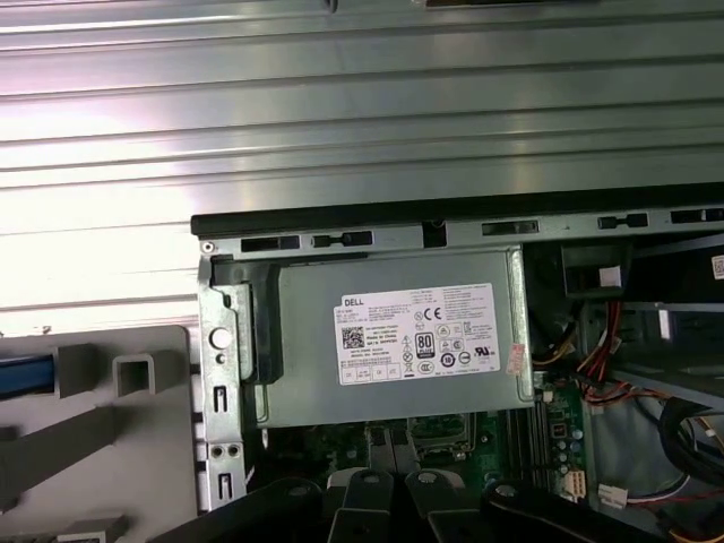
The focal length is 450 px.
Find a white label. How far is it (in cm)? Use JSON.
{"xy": [419, 334], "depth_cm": 21.5}
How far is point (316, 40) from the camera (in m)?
0.386
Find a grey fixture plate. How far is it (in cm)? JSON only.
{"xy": [125, 453], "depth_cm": 35.8}
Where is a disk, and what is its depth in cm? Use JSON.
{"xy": [25, 373], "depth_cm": 29.7}
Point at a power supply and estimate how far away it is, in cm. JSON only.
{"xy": [306, 386], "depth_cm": 21.2}
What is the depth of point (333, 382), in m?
0.213
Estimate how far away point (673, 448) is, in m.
0.319
